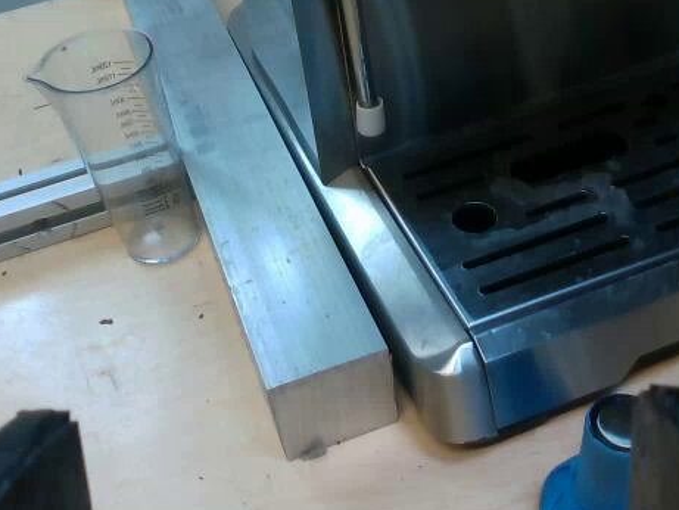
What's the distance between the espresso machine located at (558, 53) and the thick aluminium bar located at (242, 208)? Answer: The actual distance between the espresso machine located at (558, 53) and the thick aluminium bar located at (242, 208) is close to 16.5cm.
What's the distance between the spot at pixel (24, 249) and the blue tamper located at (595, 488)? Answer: The actual distance between the spot at pixel (24, 249) and the blue tamper located at (595, 488) is close to 32.6cm.
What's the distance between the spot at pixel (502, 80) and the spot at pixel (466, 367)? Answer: The actual distance between the spot at pixel (502, 80) and the spot at pixel (466, 367) is close to 15.2cm.
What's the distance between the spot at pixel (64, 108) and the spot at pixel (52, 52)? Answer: The actual distance between the spot at pixel (64, 108) and the spot at pixel (52, 52) is close to 3.5cm.
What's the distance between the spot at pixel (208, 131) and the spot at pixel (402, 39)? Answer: The actual distance between the spot at pixel (208, 131) and the spot at pixel (402, 39) is close to 12.5cm.
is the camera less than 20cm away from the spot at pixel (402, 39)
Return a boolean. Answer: false
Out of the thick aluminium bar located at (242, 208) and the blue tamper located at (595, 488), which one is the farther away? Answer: Given the thick aluminium bar located at (242, 208) and the blue tamper located at (595, 488), the farther one from the lens is the thick aluminium bar.
